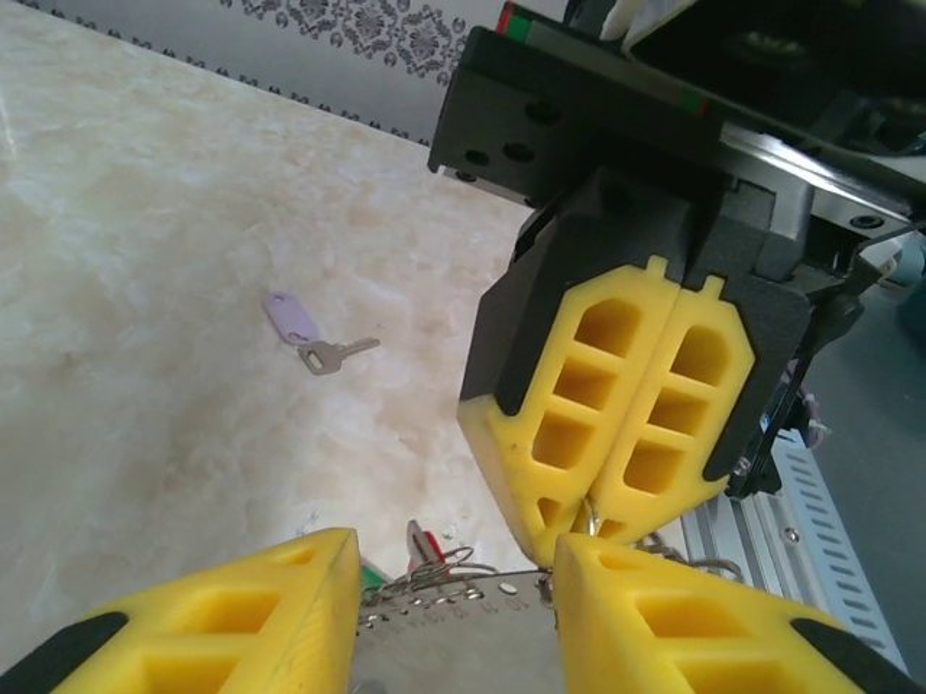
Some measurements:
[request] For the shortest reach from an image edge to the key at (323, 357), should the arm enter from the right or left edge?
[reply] left
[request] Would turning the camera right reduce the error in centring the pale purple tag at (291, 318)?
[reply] no
